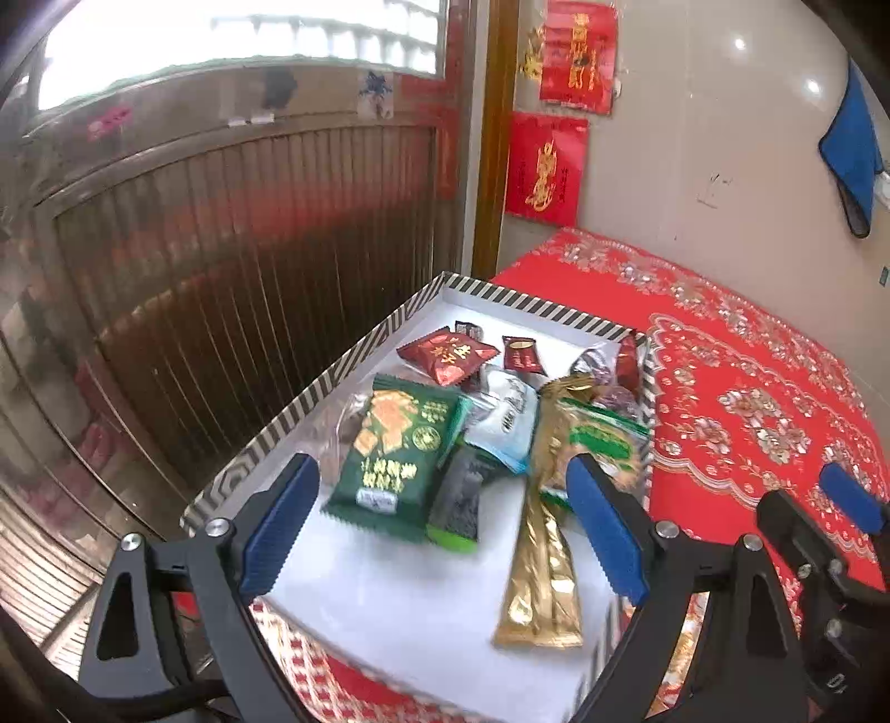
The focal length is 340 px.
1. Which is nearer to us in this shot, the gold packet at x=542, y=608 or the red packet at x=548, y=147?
The gold packet
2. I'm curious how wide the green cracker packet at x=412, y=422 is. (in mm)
~49 millimeters
